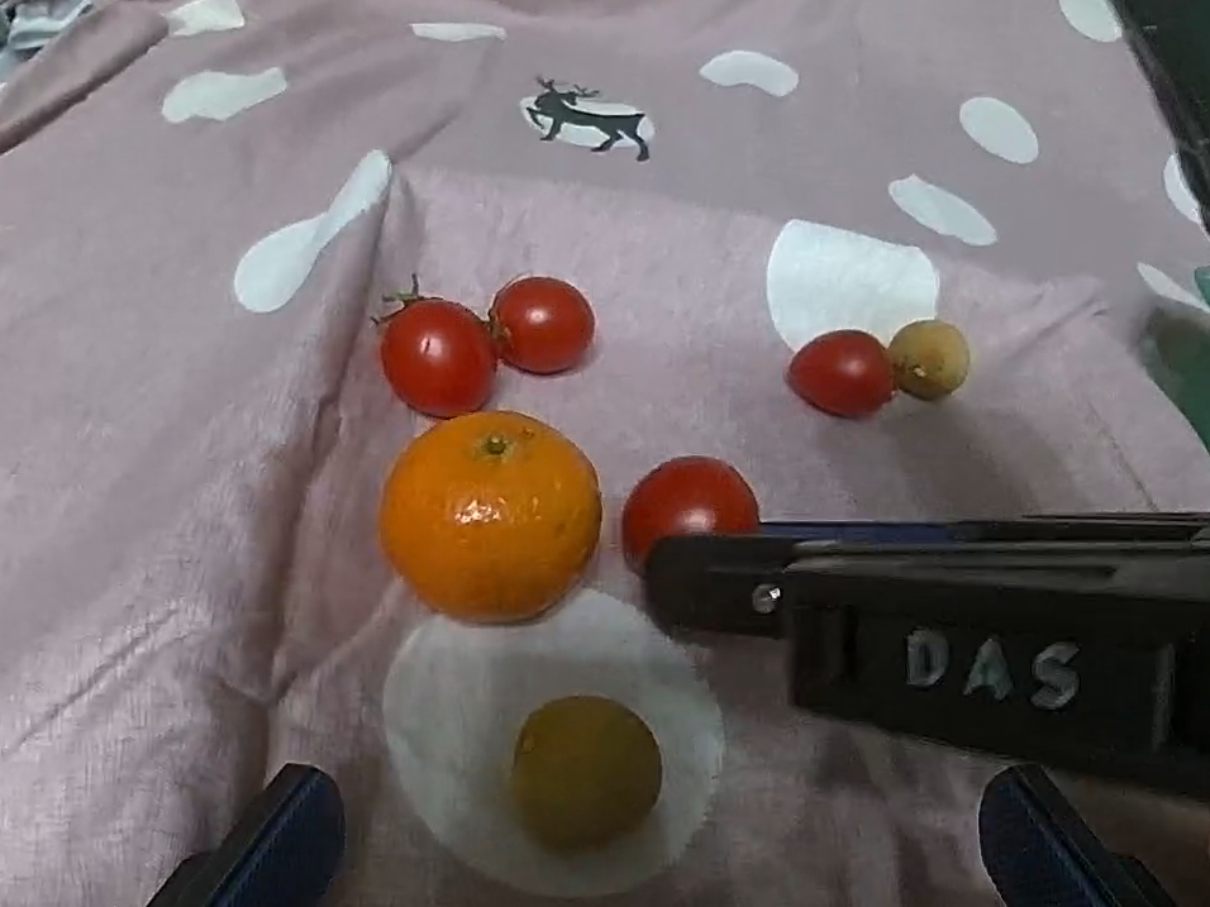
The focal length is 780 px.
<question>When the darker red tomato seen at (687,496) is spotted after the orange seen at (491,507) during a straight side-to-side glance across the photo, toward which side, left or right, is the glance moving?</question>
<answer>right</answer>
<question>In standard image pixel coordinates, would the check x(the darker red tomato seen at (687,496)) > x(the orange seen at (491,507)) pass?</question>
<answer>yes</answer>
